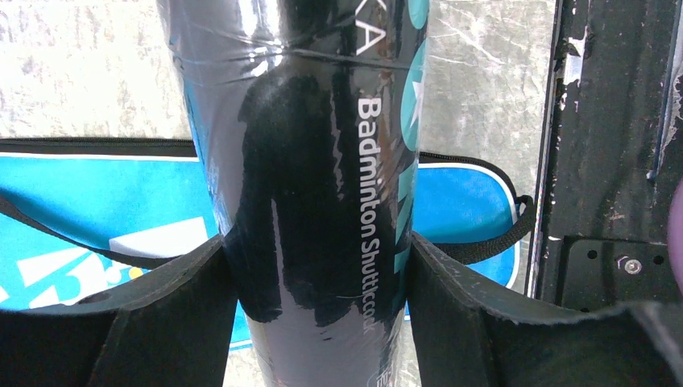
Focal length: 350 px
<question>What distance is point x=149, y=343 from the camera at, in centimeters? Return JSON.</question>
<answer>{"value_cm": 7.3}</answer>
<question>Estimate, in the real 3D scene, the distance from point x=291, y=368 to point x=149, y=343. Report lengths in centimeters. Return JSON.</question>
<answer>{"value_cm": 5.9}</answer>
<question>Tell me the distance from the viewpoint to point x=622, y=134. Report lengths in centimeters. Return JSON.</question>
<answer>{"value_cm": 22.9}</answer>
